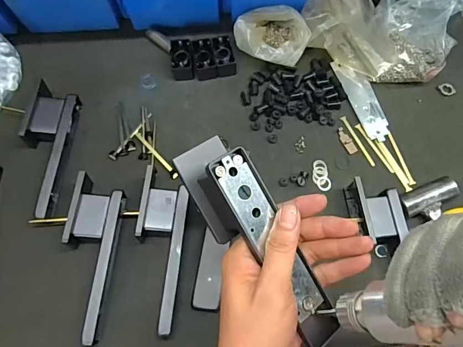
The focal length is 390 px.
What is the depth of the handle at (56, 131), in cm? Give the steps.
Opposite edges: (69, 94), (34, 219)
True size: about 16.7 cm
Size in the image = sqrt((69 - 34)^2 + (219 - 94)^2) = 130 px
Depth = focal length * true size / size in the image = 390 * 16.7 / 130 = 50.1 cm
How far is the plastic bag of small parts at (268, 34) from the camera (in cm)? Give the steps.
Opposite edges: (233, 34), (311, 34)
True size: about 11.4 cm
Size in the image = 311 - 233 = 78 px
Depth = focal length * true size / size in the image = 390 * 11.4 / 78 = 57.0 cm
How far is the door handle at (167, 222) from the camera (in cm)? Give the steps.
Opposite edges: (182, 185), (162, 338)
True size: about 18.1 cm
Size in the image = sqrt((182 - 162)^2 + (338 - 185)^2) = 154 px
Depth = focal length * true size / size in the image = 390 * 18.1 / 154 = 45.8 cm
